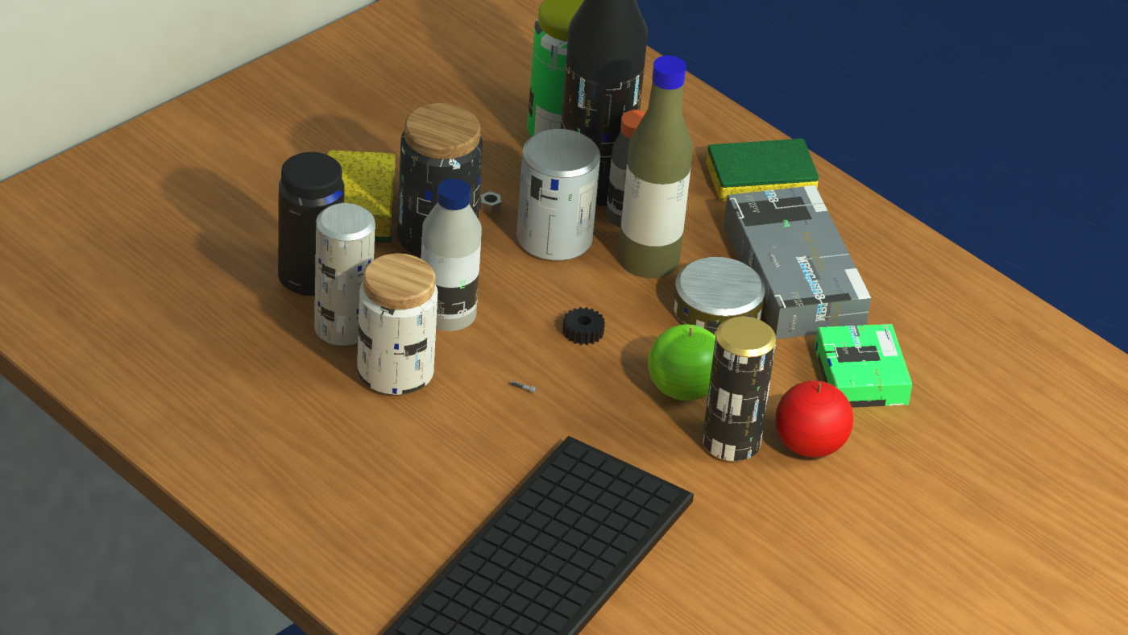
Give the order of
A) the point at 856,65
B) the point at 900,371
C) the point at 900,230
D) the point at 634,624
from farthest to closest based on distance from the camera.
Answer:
the point at 856,65 > the point at 900,230 > the point at 900,371 > the point at 634,624

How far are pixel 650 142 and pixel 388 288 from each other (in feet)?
0.986

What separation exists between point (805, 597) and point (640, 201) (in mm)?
455

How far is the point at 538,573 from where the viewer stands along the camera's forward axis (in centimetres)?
264.6

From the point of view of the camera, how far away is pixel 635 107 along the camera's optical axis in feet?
9.852

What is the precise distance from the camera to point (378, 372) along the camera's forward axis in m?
2.809

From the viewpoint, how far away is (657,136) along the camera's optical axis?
113.47 inches

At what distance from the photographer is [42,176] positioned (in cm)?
303.9

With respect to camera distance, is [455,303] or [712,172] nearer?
[455,303]

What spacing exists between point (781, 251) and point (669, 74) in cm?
22.8

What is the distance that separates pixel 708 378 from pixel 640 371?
0.284 ft

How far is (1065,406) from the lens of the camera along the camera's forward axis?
113.36 inches

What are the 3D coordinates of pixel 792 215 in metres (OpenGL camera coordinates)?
(0.221, 0.099, -3.005)

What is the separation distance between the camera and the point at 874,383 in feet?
9.333

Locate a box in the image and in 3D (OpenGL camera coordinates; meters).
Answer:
(797, 260), at (0.222, 0.054, -2.953)

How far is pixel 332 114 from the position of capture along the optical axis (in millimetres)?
3145

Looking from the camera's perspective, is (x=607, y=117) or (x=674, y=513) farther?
(x=607, y=117)

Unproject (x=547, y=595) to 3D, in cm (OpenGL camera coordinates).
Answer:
(-1.4, -23.6, -262.6)

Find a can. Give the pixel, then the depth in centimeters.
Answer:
(557,194), 293.3 centimeters
